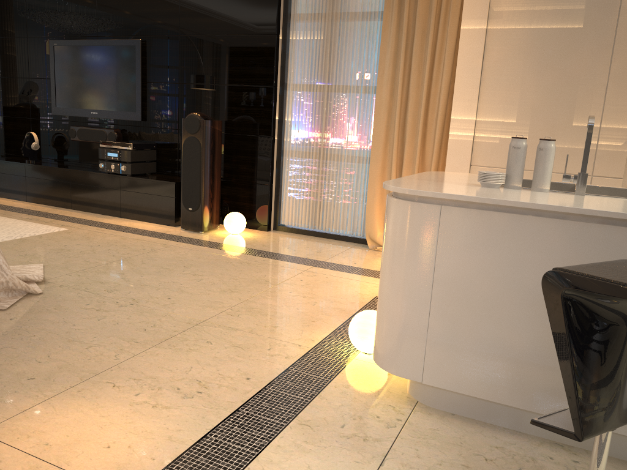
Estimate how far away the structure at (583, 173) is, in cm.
219.9
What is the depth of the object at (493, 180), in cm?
225.5
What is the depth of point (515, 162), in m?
2.197
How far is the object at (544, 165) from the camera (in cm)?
218.9
